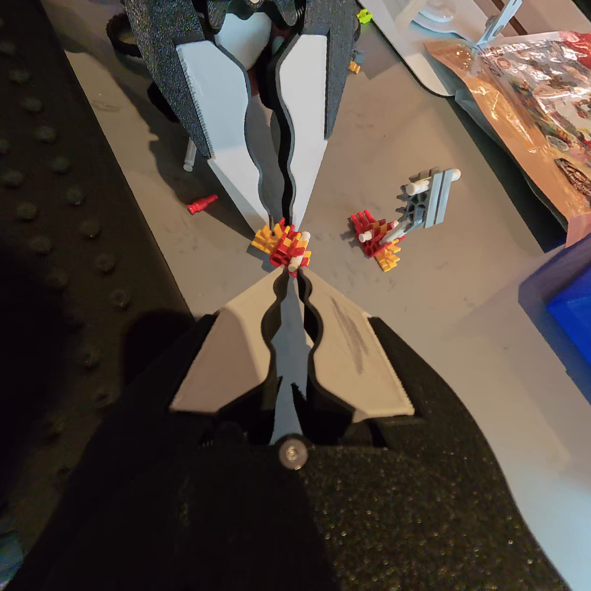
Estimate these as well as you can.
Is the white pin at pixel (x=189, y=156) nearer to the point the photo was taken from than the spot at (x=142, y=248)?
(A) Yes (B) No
B

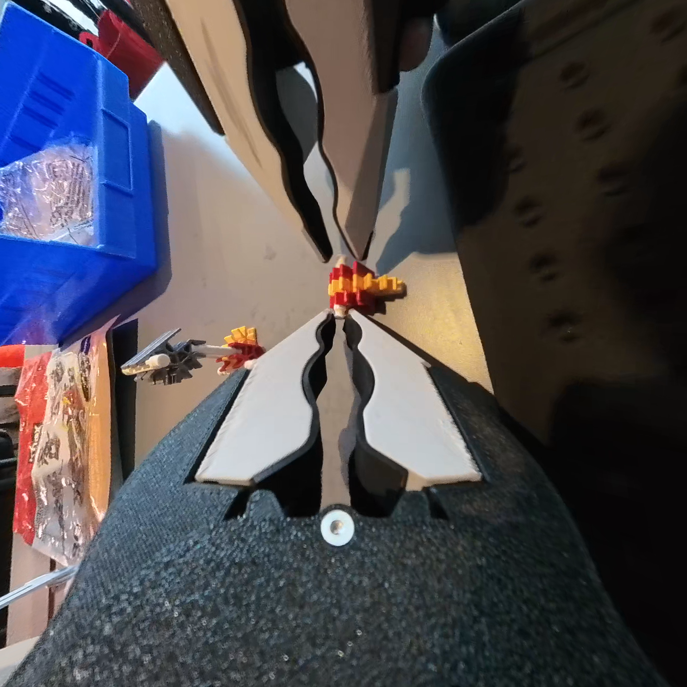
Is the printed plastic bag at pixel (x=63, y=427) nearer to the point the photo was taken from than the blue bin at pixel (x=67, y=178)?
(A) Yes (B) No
B

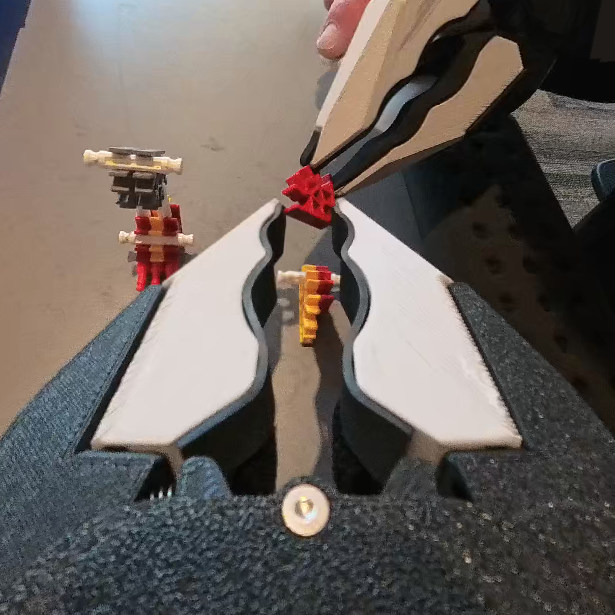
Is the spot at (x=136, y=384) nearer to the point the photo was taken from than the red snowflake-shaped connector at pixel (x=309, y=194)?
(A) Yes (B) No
A

